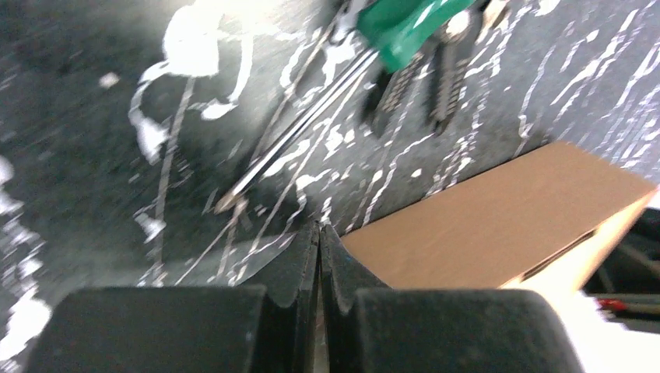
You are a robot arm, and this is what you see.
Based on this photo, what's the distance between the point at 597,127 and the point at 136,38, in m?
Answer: 0.313 m
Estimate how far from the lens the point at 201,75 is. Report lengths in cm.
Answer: 9.5 cm
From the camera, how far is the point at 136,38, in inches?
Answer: 3.3 in
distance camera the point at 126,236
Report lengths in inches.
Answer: 4.4 in
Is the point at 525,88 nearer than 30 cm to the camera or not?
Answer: Yes
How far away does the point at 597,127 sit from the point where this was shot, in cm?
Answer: 25.8 cm
